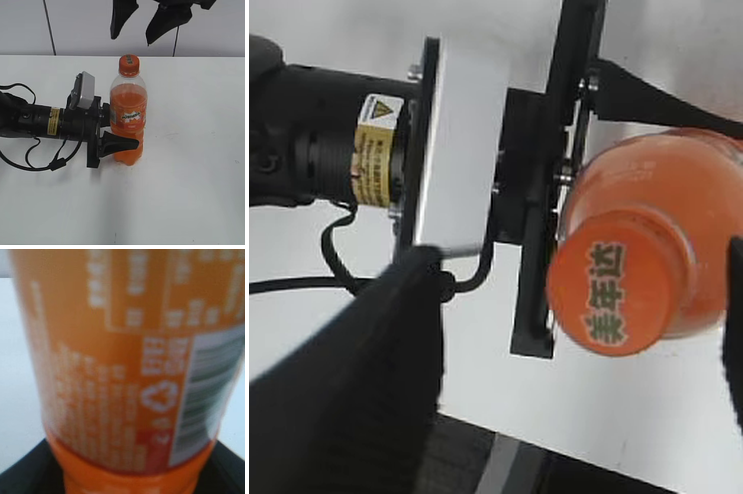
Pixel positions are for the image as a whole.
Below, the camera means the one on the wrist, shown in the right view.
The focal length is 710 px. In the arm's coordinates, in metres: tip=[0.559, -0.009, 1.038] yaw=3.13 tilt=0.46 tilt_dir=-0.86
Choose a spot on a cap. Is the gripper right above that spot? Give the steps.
Cap: pixel (613, 288)
Where the gripper would land: (623, 256)
Error right in the image ≈ -0.002 m
Error up in the image ≈ -0.007 m
Image right, in the arm's axes = (cos(yaw), sin(yaw)) = (cos(3.13), sin(3.13)) = (-1.000, 0.012)
Image up, in the arm's axes = (-sin(yaw), cos(yaw)) = (-0.012, -1.000)
Move = error right * image right + error up * image up = -0.002 * (-1.000, 0.012) + (-0.007) * (-0.012, -1.000) = (0.002, 0.007) m
New position = tip + move = (0.559, -0.009) + (0.002, 0.007) = (0.561, -0.002) m
Length of the move = sqrt(0.002^2 + 0.007^2) = 0.007 m
Lined up (within 0.02 m)? 0.007 < 0.02, so yes
